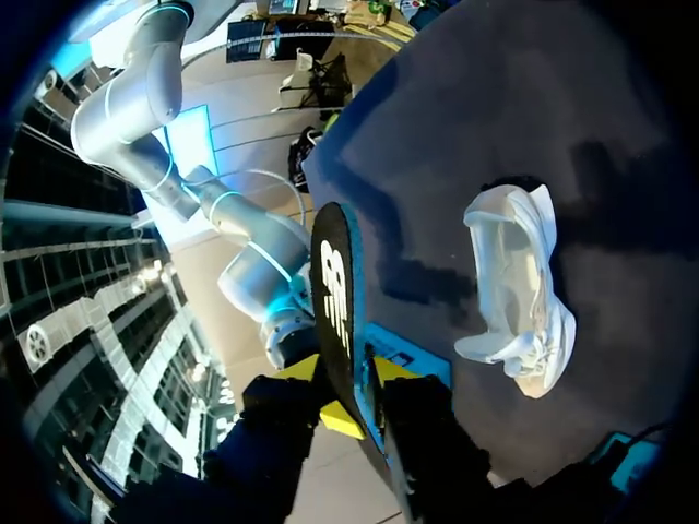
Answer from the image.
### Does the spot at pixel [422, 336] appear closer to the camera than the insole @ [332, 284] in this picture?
No.

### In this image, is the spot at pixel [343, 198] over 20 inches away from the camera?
Yes.

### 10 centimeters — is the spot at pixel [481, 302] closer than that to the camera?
No.

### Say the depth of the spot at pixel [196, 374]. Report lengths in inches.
About 194 inches.

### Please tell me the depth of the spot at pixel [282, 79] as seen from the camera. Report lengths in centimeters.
About 167 centimeters.

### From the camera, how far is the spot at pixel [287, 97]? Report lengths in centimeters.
About 154 centimeters.

